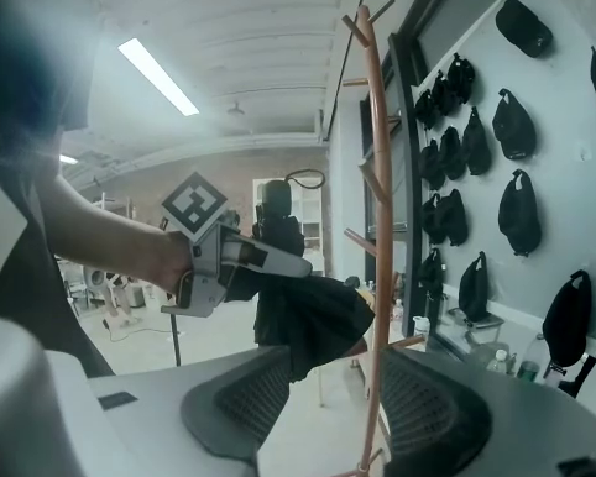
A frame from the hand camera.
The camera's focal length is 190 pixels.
Operator: Estimate the distance between the camera and the spot at <408, 239>.
Robot: Around 986 mm
Operator: Find the distance between the spot at <301, 304> and the spot at <408, 239>.
Robot: Around 999 mm
Operator: how far is the spot at <356, 231> from the spot at <439, 263> in real life
Robot: Around 1137 mm
Operator: Depth comparison between the spot at <301, 304> and the spot at <481, 124>: which is farther?
Robot: The spot at <481, 124>
